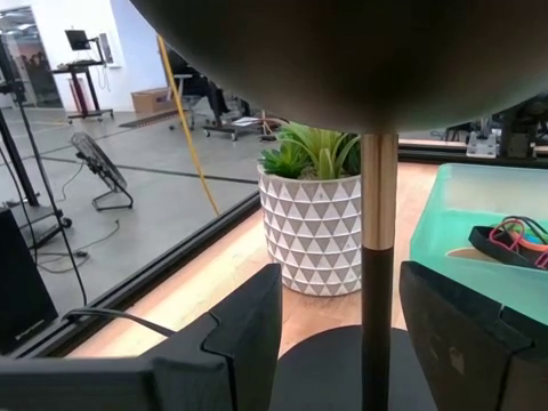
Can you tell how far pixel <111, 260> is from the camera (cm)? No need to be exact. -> About 210 cm
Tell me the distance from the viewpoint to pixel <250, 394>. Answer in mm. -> About 70 mm
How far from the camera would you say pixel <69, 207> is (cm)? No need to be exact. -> About 284 cm
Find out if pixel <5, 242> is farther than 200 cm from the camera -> No
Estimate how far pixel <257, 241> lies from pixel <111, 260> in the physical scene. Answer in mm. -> About 1846 mm
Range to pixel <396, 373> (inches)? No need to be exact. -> About 9 in
